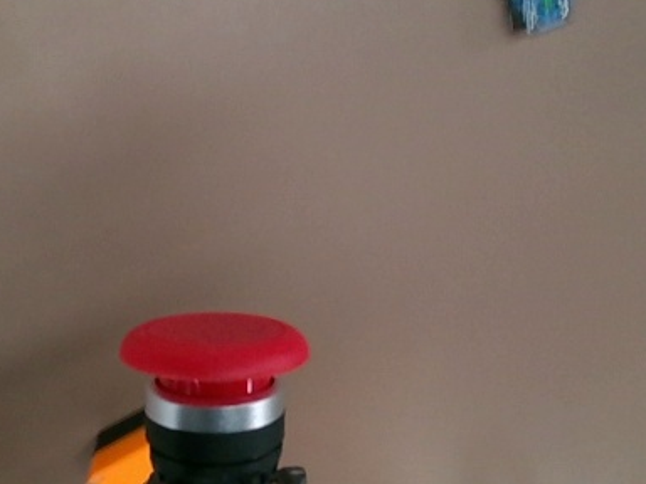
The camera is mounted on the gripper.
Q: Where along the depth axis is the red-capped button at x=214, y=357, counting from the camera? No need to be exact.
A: 13 centimetres.
